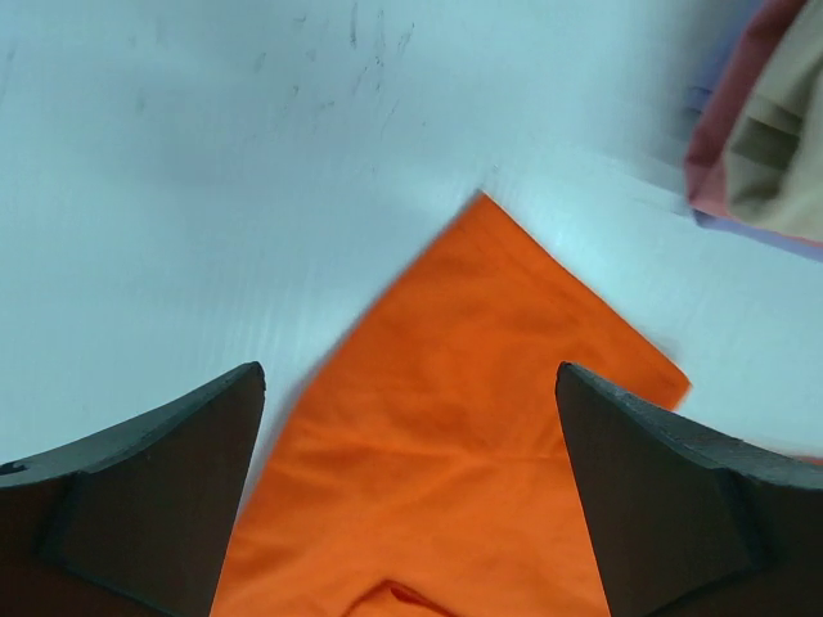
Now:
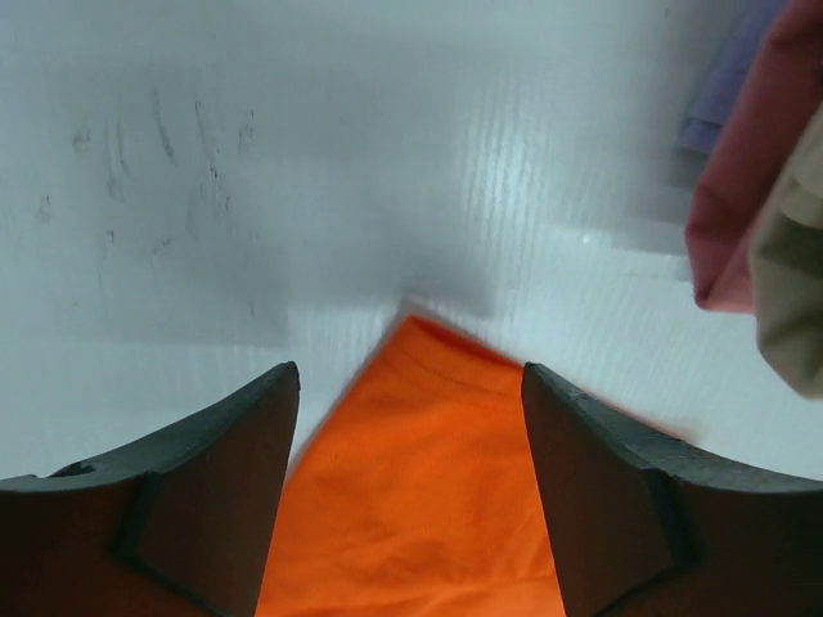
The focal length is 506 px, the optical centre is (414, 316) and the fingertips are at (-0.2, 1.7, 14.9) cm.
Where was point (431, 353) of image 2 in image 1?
[495, 226]
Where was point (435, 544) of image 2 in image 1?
[461, 409]
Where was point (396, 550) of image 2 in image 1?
[431, 406]
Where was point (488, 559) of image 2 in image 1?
[500, 434]
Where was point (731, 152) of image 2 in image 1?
[718, 105]
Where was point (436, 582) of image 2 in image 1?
[457, 447]
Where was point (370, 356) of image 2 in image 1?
[449, 221]
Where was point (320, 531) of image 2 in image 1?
[379, 367]
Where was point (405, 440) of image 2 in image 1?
[458, 302]
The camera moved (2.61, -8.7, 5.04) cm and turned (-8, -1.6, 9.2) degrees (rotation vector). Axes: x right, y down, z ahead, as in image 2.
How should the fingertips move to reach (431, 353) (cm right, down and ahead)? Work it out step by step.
Match in image 1: (495, 226)
Lens distortion: small
Without the rotation = (495, 226) rotated by (8, 1.6, -9.2) degrees = (491, 137)
Shift in y = 137 - 353 = -216 px
Pixels from centre = 137 - 316 = -179 px
Depth = (focal length · move down - pixels from centre · move ahead) / shift = (506 · (-8.7) - (-179) · 5.04) / (-216) = (-4402.2 - (-902.16)) / (-216) = -3500.04 / (-216) = 16.2 cm
Right of the camera = (x - centre x) · depth / focal length = (431 - 414) · 16.2 / 506 = 0.5 cm
Down from the camera = (y - centre y) · depth / focal length = (353 - 316) · 16.2 / 506 = 1.2 cm
From the fingertips = (right, down, depth) - fingertips = (0.5, 1.2, 16.2) - (-0.2, 1.7, 14.9) = (0.7, -0.5, 1.3) cm
If I closed now, would that point be between the fingertips? maybe
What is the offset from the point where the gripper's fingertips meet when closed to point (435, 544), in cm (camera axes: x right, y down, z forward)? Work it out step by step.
Match in image 1: (461, 409)
Lens distortion: small
Without the rotation = (461, 409) rotated by (8, 1.6, -9.2) degrees = (483, 328)
Shift in y = 328 - 544 = -216 px
Pixels from centre = 328 - 316 = 12 px
Depth = (focal length · move down - pixels from centre · move ahead) / shift = (506 · (-8.7) - 12 · 5.04) / (-216) = (-4402.2 - 60.48) / (-216) = -4462.68 / (-216) = 20.7 cm
Right of the camera = (x - centre x) · depth / focal length = (435 - 414) · 20.7 / 506 = 0.9 cm
Down from the camera = (y - centre y) · depth / focal length = (544 - 316) · 20.7 / 506 = 9.3 cm
From the fingertips = (right, down, depth) - fingertips = (0.9, 9.3, 20.7) - (-0.2, 1.7, 14.9) = (1.1, 7.6, 5.8) cm
If I closed now, would that point be between the fingertips? no
